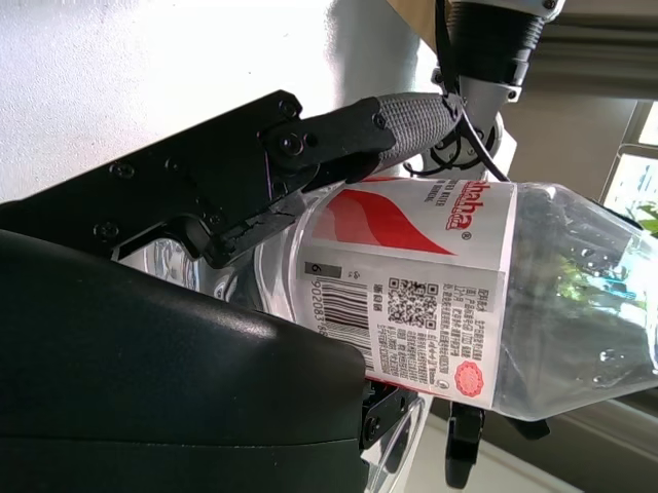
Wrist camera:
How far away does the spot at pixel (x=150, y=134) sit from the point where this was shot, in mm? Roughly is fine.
154 mm
